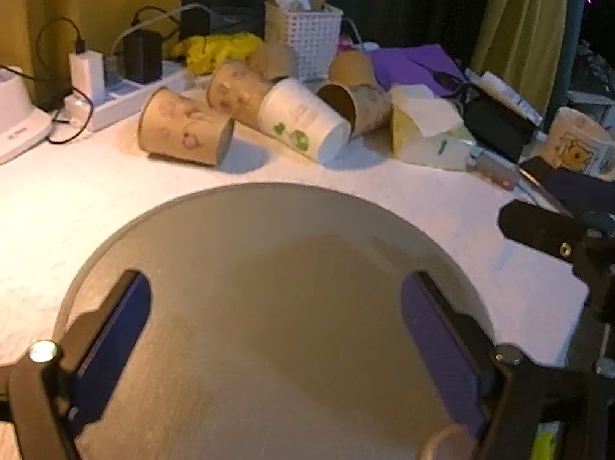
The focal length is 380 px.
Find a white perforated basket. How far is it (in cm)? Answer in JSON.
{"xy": [311, 32], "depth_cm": 53.6}
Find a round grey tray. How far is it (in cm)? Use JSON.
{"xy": [273, 409], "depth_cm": 18.8}
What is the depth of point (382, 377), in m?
0.21
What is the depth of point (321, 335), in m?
0.23
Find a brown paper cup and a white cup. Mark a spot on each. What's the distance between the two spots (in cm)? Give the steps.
Brown paper cup: at (177, 126), depth ≈ 35.1 cm
White cup: at (293, 115), depth ≈ 38.4 cm
Offset across the image ≈ 11.4 cm
Depth offset = 38.4 - 35.1 = 3.3 cm
Total distance = √(offset across the image² + depth offset²) = √(11.4² + 3.3²) = 11.9 cm
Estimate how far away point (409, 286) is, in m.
0.11
